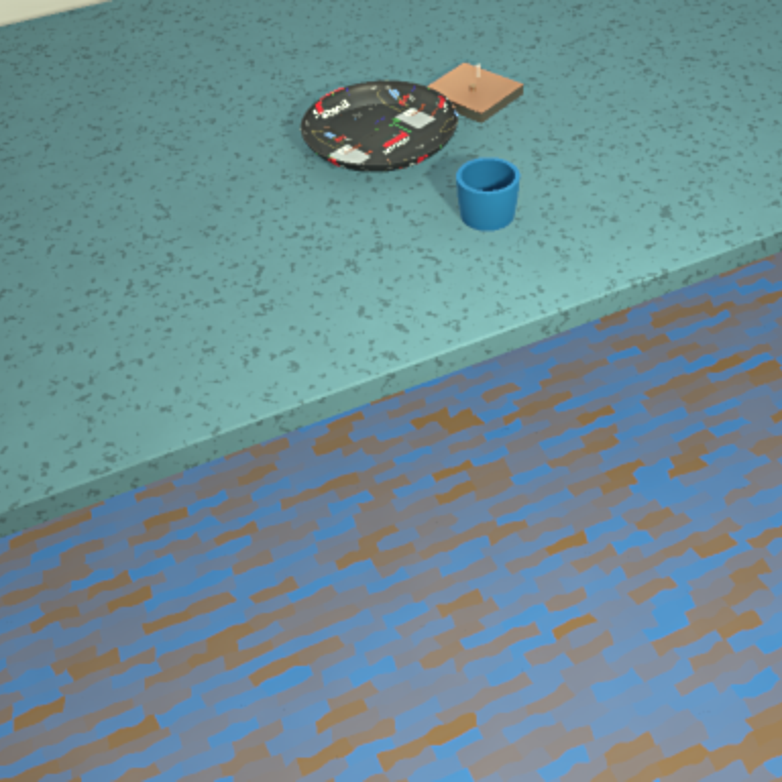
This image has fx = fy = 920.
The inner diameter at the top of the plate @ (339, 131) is 16.5 cm.
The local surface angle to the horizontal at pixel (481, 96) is 4°.
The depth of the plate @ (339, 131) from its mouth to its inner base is 1.9 cm.
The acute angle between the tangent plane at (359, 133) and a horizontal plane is 0°.
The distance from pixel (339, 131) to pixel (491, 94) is 17.6 cm.
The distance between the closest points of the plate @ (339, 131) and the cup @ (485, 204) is 6.6 cm.
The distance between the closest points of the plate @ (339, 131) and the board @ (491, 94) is 0.8 cm.
